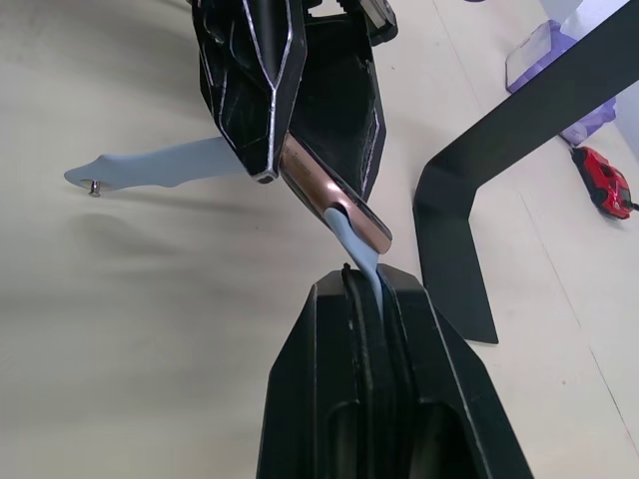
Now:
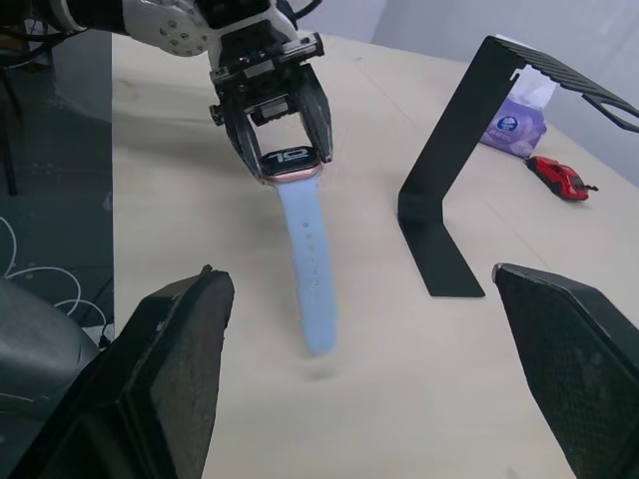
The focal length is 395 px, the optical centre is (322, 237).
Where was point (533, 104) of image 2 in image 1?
hidden
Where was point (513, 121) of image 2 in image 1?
hidden
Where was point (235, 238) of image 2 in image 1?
[159, 185]
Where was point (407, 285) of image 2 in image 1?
hidden
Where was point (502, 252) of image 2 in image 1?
[526, 276]
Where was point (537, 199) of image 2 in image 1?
[575, 205]
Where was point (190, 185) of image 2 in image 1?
[109, 70]
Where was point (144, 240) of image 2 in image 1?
out of view
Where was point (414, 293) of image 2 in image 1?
hidden
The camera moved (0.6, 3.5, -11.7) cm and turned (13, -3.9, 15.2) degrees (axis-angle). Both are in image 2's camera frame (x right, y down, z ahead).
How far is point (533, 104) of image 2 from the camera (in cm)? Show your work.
In image 1: hidden, so can't triangulate
Depth ≈ 61.1 cm
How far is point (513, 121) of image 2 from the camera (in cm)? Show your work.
In image 1: hidden, so can't triangulate
Depth ≈ 57.9 cm
